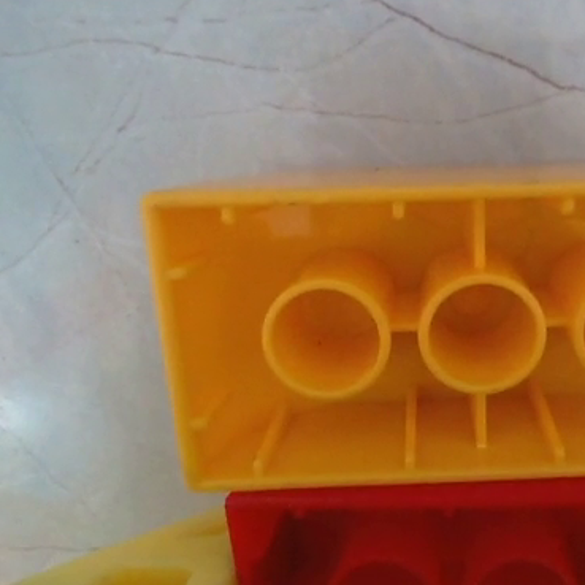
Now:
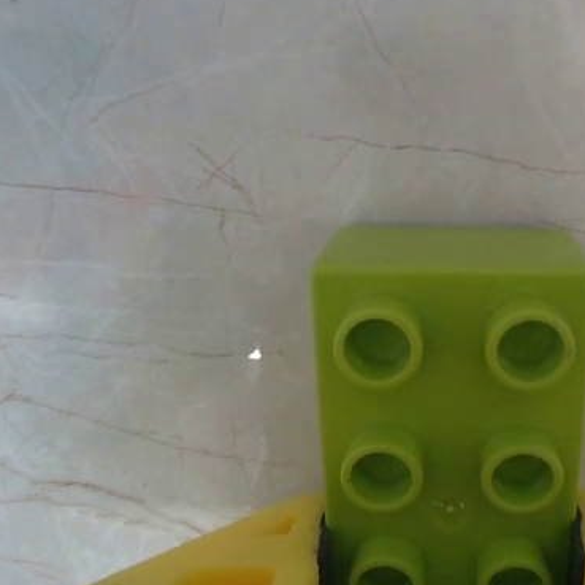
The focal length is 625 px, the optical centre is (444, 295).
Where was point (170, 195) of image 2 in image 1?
out of view
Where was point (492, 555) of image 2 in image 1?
moved
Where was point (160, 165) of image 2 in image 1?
out of view
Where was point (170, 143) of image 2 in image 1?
out of view
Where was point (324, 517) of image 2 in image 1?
on the gripper
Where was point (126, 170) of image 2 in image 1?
out of view
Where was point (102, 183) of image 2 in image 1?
out of view
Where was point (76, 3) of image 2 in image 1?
out of view
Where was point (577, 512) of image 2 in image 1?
on the gripper
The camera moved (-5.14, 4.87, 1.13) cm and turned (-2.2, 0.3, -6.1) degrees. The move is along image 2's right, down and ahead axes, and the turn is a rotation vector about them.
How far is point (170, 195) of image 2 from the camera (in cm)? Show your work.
Same point in image 1: out of view, so can't triangulate
Depth by eye ≈ 8.5 cm
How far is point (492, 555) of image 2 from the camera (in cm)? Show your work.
Same point in image 1: it moved, so can't triangulate
Depth by eye ≈ 7.7 cm
